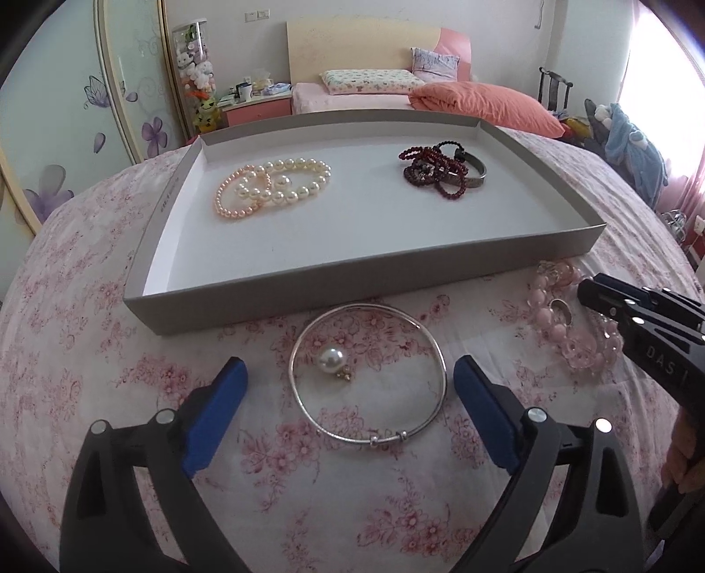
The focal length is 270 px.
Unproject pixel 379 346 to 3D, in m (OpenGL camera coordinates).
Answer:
(0.013, -0.027, -0.123)

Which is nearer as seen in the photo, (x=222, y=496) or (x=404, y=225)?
(x=222, y=496)

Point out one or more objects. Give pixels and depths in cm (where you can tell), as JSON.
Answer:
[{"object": "grey tray", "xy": [352, 281], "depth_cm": 11.9}, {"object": "metal bangle", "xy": [477, 178]}, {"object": "thin silver bangle", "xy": [442, 366]}, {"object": "pearl earring", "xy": [330, 361], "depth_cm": 11.0}]

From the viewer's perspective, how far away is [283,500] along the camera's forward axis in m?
0.08

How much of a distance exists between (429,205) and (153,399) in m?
0.21

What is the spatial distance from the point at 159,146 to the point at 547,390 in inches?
76.12

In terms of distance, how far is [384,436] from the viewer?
99mm

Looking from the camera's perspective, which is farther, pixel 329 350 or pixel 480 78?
pixel 480 78

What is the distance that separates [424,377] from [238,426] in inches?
3.35

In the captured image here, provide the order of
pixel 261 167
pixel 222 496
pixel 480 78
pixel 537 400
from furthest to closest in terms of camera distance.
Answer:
pixel 480 78 > pixel 261 167 > pixel 537 400 > pixel 222 496

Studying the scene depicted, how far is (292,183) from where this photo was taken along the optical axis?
0.655 feet

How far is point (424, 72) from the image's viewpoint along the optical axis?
4.913 feet

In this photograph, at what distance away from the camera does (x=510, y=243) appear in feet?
0.40

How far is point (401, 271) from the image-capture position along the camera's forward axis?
0.397 ft

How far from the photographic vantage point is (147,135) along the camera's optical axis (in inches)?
40.74

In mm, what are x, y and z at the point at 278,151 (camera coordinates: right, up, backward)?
(-71, 132, -233)

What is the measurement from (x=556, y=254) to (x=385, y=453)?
165 mm

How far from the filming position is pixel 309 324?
0.427ft
